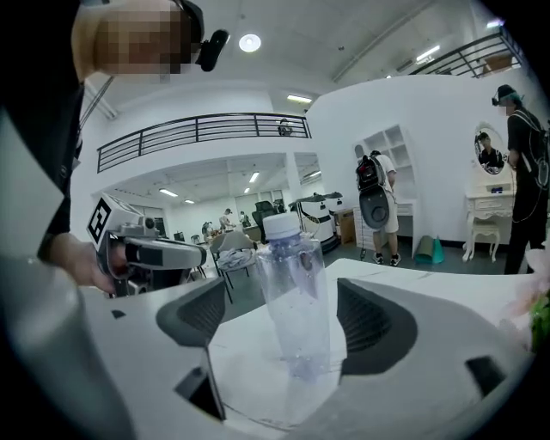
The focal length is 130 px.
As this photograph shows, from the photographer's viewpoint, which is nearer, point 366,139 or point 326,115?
point 366,139

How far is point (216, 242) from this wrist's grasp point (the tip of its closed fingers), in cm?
178.9

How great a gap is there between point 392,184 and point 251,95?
4.208 m

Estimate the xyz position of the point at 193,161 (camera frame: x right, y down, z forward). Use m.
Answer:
(-1.762, -1.155, 2.374)

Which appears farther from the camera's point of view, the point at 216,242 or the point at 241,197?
the point at 241,197

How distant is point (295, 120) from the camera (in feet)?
11.113

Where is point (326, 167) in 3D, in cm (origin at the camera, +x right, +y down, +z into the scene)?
(123.8, -120.5, 301.7)

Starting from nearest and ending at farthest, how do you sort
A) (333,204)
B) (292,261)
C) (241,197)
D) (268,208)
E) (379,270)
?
(292,261), (379,270), (268,208), (333,204), (241,197)

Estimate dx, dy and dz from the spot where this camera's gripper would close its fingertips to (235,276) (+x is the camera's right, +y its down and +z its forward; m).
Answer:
(-0.695, 0.980, 1.915)

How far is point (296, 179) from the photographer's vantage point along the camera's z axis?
3.149 metres

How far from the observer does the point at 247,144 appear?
2.758 m

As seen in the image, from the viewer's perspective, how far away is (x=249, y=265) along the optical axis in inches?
54.46

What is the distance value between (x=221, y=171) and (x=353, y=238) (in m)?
3.787

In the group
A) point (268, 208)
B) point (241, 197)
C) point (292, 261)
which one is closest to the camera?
point (292, 261)

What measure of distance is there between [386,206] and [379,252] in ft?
2.396

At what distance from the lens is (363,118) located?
175.6cm

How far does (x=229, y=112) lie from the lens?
276.1 cm

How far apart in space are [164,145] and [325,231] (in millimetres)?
3960

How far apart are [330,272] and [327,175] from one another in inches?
121.83

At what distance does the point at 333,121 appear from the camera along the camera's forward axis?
2403 millimetres

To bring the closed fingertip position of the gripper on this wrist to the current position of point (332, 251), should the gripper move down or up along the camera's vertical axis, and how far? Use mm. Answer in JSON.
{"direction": "down", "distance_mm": 598}

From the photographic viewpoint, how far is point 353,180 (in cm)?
232.5

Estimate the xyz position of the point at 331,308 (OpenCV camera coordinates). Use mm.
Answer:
(122, 208, 241)

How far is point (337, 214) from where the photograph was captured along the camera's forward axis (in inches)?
90.44

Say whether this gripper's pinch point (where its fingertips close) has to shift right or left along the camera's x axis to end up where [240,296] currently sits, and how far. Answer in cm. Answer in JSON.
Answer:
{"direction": "left", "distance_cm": 45.4}

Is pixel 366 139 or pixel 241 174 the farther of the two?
pixel 241 174

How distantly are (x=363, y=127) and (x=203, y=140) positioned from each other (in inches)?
132.21
